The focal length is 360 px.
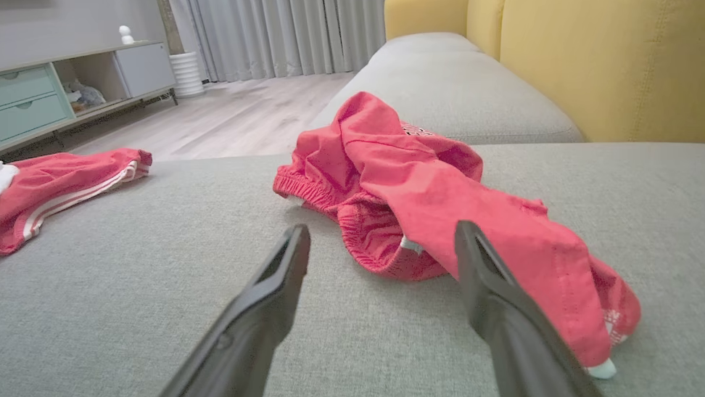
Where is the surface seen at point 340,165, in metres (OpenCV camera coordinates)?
(-0.010, -0.029, 0.319)

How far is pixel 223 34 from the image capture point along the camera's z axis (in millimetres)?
3847

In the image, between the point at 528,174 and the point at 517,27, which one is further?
the point at 517,27

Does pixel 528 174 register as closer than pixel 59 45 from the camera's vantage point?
Yes

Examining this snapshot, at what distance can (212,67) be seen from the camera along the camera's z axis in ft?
13.190

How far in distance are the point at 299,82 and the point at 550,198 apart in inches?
134.00

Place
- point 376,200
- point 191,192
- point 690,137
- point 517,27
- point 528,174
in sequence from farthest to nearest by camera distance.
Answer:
point 517,27 > point 690,137 > point 191,192 > point 528,174 > point 376,200

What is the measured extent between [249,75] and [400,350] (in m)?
4.212

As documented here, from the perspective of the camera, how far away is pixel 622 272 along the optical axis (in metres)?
0.223

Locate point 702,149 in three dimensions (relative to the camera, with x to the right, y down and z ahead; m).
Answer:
(0.422, -0.059, 0.395)

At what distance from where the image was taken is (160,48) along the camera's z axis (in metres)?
2.888

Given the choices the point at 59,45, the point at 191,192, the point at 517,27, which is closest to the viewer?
the point at 191,192

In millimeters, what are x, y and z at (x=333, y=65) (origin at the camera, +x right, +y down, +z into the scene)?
(-197, -1388, 3809)

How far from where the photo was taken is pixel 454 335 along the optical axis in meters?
0.204

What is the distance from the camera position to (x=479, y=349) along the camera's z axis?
0.194 meters

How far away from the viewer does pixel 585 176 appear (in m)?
0.343

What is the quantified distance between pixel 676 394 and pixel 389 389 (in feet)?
0.462

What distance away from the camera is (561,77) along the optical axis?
79.7cm

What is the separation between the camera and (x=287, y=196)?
0.345 meters

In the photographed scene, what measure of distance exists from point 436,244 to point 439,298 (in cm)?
4.7

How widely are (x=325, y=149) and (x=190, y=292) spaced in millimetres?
153

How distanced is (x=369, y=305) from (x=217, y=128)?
225.2 cm

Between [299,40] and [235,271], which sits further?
[299,40]
